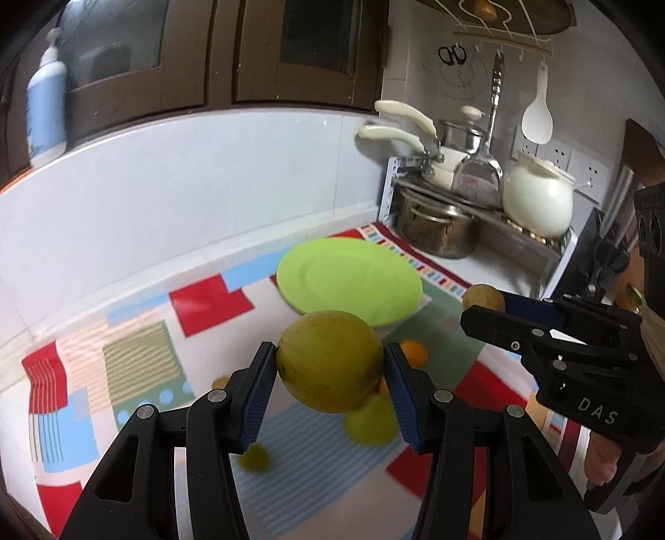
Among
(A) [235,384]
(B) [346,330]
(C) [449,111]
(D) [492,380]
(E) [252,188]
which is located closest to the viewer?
(A) [235,384]

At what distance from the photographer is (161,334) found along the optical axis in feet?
0.901

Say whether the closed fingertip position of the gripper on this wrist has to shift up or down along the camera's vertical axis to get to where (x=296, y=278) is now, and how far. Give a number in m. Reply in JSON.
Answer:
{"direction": "up", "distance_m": 0.040}

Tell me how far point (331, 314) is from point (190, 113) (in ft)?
1.196

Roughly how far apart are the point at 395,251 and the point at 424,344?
0.231 metres

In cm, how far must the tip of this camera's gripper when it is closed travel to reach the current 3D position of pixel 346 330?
3.0

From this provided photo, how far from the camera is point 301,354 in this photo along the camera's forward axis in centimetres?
9.9

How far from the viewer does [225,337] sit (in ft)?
0.956

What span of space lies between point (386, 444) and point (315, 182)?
1.329ft

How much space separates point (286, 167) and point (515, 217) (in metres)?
0.400

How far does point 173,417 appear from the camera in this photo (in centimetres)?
6.5

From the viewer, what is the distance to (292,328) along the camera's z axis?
0.111 m

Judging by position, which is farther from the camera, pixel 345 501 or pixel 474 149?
pixel 474 149

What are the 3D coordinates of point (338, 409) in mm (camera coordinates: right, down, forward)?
(4, 55, 100)

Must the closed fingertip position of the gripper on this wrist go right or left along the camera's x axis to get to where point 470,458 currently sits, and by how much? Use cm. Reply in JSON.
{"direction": "right", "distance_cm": 3.6}

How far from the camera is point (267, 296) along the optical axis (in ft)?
1.171

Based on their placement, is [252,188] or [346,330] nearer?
[346,330]

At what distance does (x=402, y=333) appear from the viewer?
32.1 centimetres

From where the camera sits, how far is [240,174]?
0.325m

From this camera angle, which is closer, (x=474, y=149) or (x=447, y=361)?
(x=447, y=361)

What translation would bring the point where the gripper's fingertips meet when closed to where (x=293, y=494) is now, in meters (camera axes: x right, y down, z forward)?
(-0.030, 0.145, 0.027)

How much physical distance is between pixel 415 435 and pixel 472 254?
562 millimetres

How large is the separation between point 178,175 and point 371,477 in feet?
1.294

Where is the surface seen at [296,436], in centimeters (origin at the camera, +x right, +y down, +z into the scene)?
(-3.1, 14.4, 20.5)

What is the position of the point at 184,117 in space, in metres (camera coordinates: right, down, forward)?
(-0.186, -0.211, 0.237)

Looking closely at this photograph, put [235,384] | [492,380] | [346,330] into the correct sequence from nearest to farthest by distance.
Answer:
[235,384] → [346,330] → [492,380]

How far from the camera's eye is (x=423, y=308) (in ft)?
1.193
